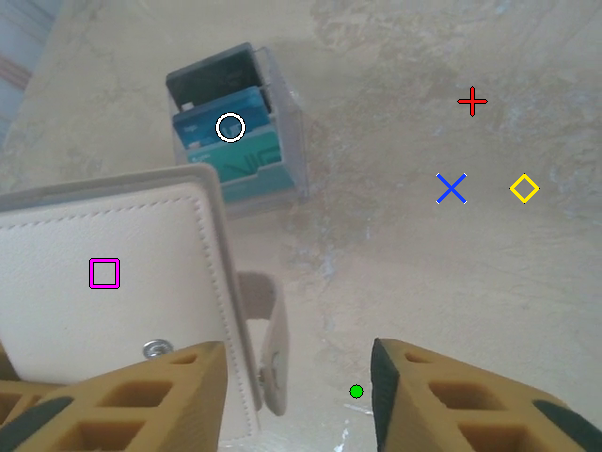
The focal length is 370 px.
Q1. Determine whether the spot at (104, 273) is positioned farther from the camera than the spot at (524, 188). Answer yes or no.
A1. No

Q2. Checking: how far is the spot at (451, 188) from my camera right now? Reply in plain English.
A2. The spot at (451, 188) has a depth from the camera of 0.282 m.

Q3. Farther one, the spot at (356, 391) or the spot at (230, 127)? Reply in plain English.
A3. Between the spot at (230, 127) and the spot at (356, 391), the one that lies farther from the camera is the spot at (230, 127).

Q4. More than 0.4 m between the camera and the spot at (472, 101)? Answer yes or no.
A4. No

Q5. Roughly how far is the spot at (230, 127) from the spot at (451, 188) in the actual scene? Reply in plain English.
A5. The distance from the spot at (230, 127) to the spot at (451, 188) is 0.187 m.

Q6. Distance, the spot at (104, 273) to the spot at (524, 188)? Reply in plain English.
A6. The Euclidean distance from the spot at (104, 273) to the spot at (524, 188) measures 0.270 m.

